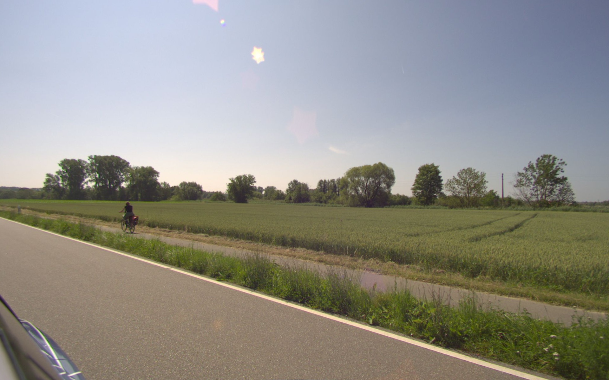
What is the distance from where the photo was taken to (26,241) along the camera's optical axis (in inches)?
451

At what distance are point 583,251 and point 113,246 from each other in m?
14.4

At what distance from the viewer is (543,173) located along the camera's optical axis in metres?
75.6

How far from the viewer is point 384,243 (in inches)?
397

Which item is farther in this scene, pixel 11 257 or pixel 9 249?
pixel 9 249

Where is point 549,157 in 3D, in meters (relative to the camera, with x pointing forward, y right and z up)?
(74.04, 58.49, 7.09)

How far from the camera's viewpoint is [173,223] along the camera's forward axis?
18.9 metres

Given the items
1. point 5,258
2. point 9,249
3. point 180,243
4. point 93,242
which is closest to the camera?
point 5,258

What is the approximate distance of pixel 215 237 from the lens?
47.0ft

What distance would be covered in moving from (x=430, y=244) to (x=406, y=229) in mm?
7966

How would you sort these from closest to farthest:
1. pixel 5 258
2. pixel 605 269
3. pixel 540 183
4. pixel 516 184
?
pixel 605 269
pixel 5 258
pixel 540 183
pixel 516 184

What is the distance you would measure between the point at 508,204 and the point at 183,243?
87.0 m

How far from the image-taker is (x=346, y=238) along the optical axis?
1106 centimetres

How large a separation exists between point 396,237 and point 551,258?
5161mm

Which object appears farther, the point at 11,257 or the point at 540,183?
the point at 540,183

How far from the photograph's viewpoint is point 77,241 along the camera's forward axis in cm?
1166

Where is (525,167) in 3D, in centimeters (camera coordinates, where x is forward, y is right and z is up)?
(7880, 5621, 519)

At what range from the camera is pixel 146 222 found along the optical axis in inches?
814

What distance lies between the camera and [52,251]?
363 inches

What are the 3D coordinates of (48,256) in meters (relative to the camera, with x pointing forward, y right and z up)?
(8.39, -6.67, -1.73)

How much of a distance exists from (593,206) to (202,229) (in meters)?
89.2

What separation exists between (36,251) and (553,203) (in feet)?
303

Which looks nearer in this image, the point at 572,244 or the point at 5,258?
the point at 5,258
